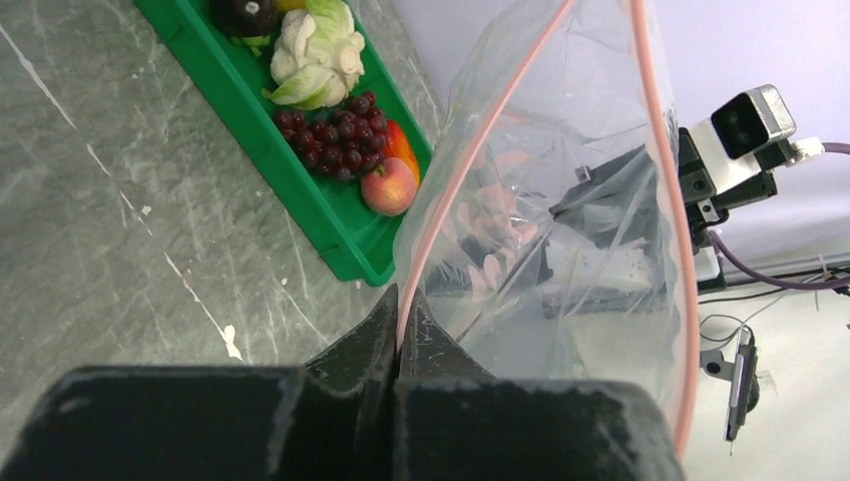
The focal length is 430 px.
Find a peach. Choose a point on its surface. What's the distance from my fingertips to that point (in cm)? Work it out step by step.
Where the fingertips would meet: pixel (406, 294), depth ≈ 14.9 cm
Peach: pixel (388, 185), depth ≈ 53.7 cm
Forward = object depth − fingertip depth = 53.7 − 14.9 = 38.8 cm
Right of the fingertips ≈ -3.8 cm
Down from the fingertips ≈ -8.8 cm
Total distance = √(forward² + right² + down²) = √(38.8² + (-3.8)² + (-8.8)²) = 40.0 cm
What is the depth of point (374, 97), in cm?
53.7
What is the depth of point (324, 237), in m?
0.47
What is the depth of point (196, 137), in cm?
40.9
